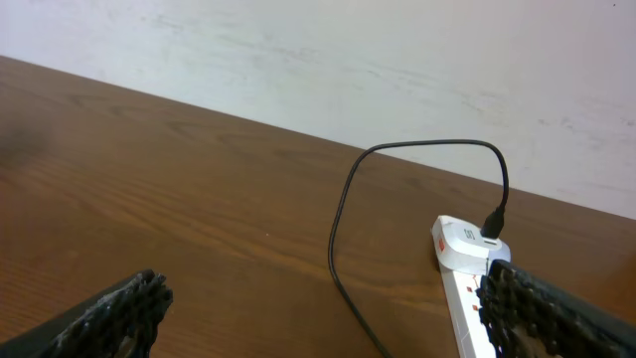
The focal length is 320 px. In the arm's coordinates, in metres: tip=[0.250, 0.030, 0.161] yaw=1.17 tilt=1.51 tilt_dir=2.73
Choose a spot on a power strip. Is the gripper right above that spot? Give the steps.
Power strip: pixel (464, 284)
Where the gripper would land: below the picture
Offset right in the picture ~ 0.177 m
Offset up in the picture ~ 0.167 m
Picture right, in the arm's axes = (cos(yaw), sin(yaw)) = (cos(1.17), sin(1.17)) = (0.390, 0.921)
Picture up, in the arm's axes = (-sin(yaw), cos(yaw)) = (-0.921, 0.390)
Move = offset right * picture right + offset up * picture up = 0.177 * (0.390, 0.921) + 0.167 * (-0.921, 0.390) = (-0.085, 0.228) m
Target = tip + move = (0.250, 0.030) + (-0.085, 0.228) = (0.165, 0.258) m
Distance to move = sqrt((-0.085)**2 + 0.228**2) = 0.243 m
Lined up (within 0.02 m)? 0.243 >= 0.02, so no
